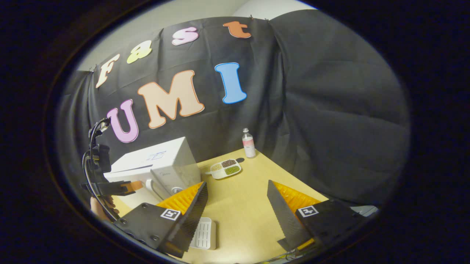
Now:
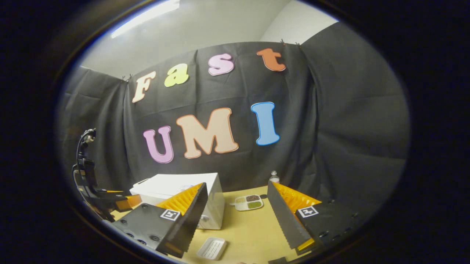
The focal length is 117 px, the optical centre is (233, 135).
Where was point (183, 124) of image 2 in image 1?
[144, 93]
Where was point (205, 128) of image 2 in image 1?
[168, 92]
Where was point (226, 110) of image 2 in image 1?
[189, 72]
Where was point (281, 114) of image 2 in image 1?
[246, 74]
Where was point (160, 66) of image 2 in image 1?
[124, 49]
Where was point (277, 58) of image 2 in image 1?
[243, 28]
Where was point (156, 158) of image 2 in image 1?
[122, 138]
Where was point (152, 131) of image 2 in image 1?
[115, 109]
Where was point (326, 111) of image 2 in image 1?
[293, 72]
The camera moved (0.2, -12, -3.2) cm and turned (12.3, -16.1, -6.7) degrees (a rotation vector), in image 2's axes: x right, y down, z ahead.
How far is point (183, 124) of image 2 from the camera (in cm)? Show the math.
Same point in image 1: (144, 93)
Lens distortion: too large to triangulate
Estimated depth: about 70.8 cm
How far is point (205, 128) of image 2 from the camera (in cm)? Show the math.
Same point in image 1: (168, 92)
Lens distortion: too large to triangulate
Estimated depth: about 70.9 cm
